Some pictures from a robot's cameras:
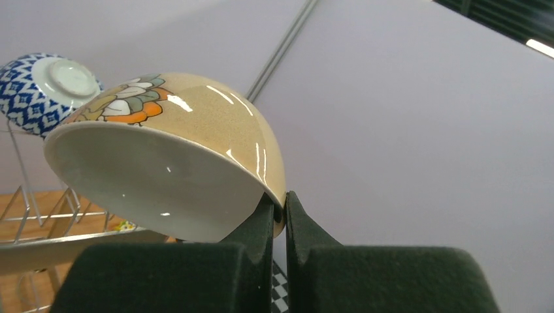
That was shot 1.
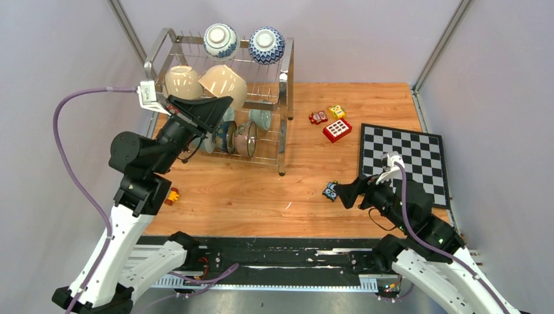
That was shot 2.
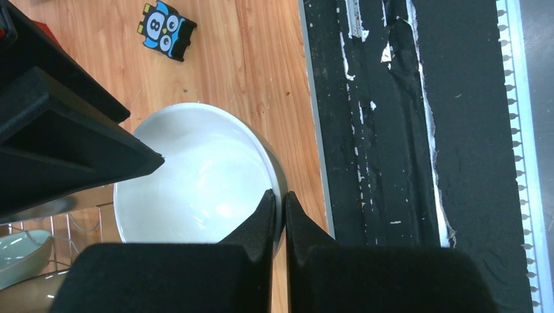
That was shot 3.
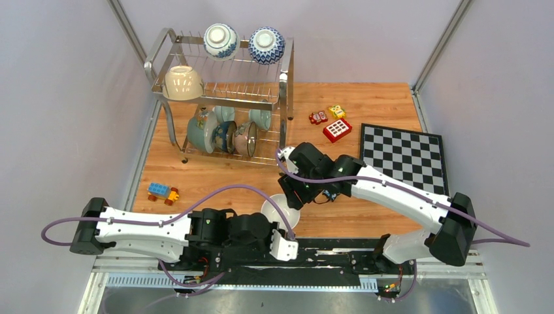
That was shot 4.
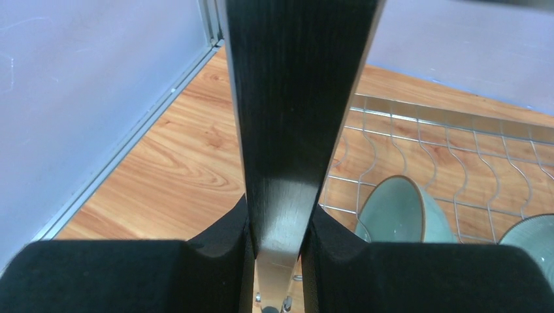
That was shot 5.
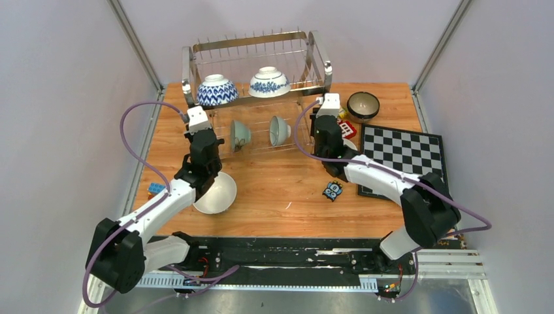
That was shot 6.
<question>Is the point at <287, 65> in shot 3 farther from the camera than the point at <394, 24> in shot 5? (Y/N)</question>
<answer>N</answer>
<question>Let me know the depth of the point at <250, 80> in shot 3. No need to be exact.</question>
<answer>roughly 30cm</answer>
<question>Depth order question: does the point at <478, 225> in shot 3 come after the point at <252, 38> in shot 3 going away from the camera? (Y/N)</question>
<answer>N</answer>
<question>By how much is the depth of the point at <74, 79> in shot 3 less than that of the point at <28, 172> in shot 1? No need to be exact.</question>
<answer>46cm</answer>
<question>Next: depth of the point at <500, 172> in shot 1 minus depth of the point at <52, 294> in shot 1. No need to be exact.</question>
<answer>roughly 18cm</answer>
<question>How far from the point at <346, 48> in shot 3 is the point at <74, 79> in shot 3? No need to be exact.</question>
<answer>roughly 21cm</answer>
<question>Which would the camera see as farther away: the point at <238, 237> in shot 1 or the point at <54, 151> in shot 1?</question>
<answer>the point at <54, 151> in shot 1</answer>
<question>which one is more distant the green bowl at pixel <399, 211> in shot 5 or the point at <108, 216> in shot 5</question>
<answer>the point at <108, 216> in shot 5</answer>
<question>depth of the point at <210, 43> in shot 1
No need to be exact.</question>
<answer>roughly 75cm</answer>
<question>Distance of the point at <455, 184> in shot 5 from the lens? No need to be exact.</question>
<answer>roughly 40cm</answer>
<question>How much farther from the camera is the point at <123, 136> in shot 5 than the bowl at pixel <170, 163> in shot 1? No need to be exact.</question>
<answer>28cm</answer>
